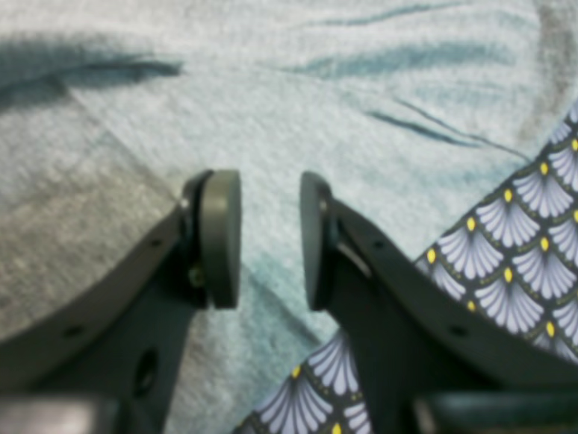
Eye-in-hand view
Depth reading at point column 61, row 29, in inches? Answer: 5.3
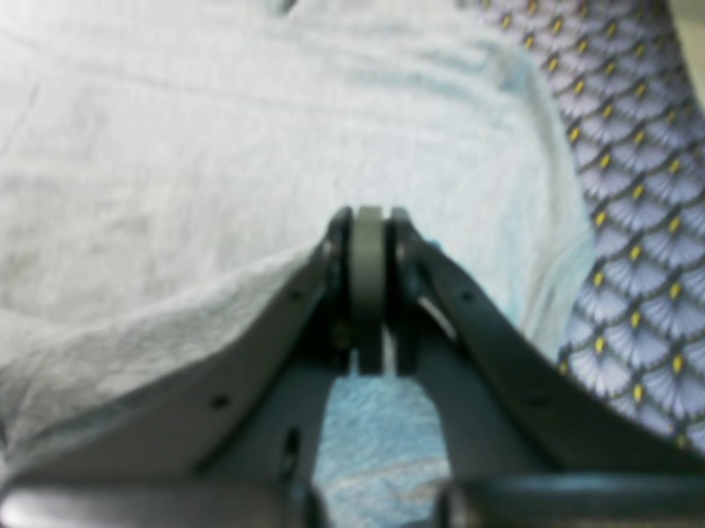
Depth reading at point column 25, row 31, in inches? Answer: 12.1
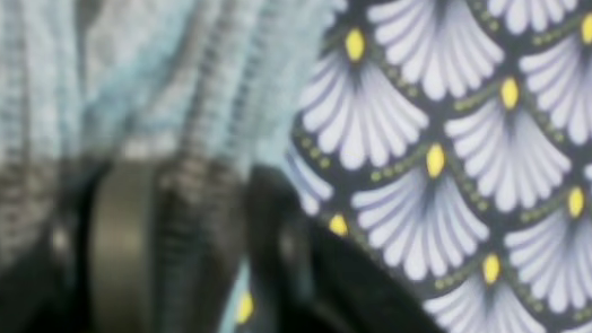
Depth reading at point column 7, row 57, in inches? Answer: 3.7
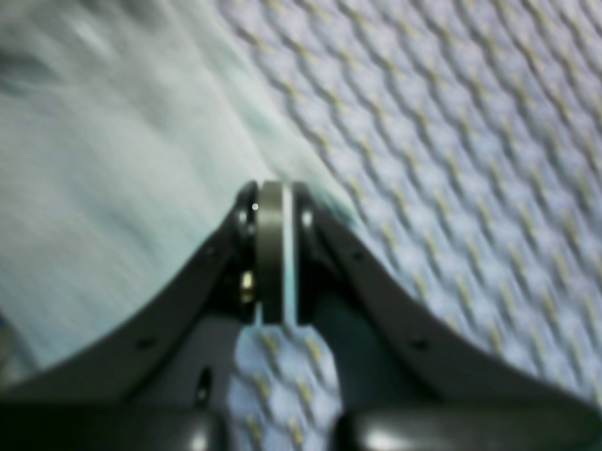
Depth reading at point column 232, row 170, in inches? Answer: 7.7
